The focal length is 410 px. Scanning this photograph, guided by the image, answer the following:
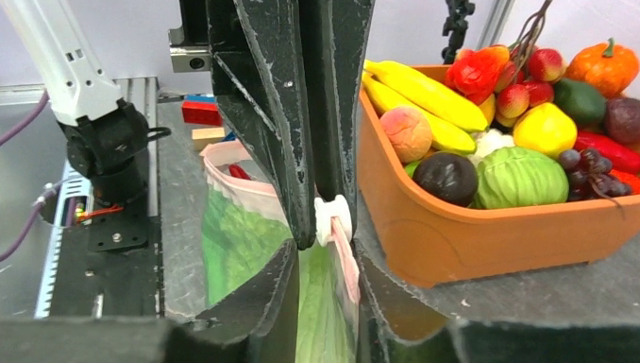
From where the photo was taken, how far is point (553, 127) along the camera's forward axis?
0.47 m

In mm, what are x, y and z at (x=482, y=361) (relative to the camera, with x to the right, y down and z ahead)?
(13, 14, 31)

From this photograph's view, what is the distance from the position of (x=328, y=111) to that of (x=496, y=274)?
1.480 ft

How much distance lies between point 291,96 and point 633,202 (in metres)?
0.43

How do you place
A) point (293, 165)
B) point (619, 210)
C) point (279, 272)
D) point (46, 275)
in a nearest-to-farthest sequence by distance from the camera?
point (279, 272) → point (293, 165) → point (619, 210) → point (46, 275)

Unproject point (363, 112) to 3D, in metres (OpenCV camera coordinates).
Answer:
(0.053, -0.084, 0.498)

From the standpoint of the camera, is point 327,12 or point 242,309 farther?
point 327,12

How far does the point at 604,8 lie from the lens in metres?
0.68

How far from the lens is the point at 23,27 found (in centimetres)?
39.9

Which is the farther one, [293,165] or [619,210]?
[619,210]

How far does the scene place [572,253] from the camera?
1.614ft

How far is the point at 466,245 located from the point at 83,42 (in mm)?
454

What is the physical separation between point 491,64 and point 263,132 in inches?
15.69

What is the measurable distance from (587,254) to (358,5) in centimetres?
52.6

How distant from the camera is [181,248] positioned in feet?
1.72

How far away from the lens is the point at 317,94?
0.428 ft

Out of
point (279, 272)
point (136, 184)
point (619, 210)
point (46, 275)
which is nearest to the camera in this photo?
point (279, 272)

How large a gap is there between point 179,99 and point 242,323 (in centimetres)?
76.4

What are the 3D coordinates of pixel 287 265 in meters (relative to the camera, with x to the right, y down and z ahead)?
(-0.009, 0.023, 0.113)

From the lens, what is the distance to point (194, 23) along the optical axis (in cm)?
16.6

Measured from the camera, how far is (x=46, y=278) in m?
0.47

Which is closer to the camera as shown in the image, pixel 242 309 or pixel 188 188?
pixel 242 309

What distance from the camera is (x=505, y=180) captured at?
397 millimetres
